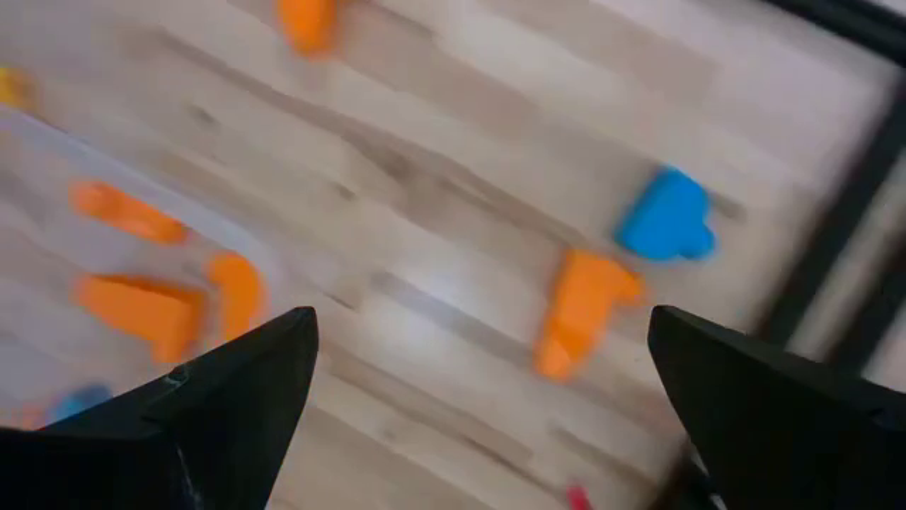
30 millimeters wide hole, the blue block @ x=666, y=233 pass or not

no

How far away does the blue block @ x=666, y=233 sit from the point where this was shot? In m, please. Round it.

Around 0.32 meters.

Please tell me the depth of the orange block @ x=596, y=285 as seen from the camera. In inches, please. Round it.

Estimated at 13 inches.

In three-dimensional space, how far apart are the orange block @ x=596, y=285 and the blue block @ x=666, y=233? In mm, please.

I'd say 61 millimeters.

